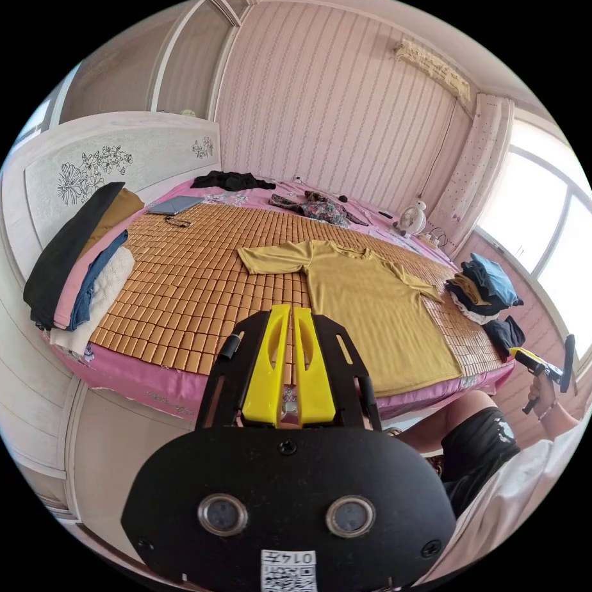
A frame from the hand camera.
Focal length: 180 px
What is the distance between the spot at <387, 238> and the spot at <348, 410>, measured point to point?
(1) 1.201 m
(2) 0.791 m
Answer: 1
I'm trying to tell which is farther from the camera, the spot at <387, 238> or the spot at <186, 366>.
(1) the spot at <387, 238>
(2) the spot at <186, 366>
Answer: 1
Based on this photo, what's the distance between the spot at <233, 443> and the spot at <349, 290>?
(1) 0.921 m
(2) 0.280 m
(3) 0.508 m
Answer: 3
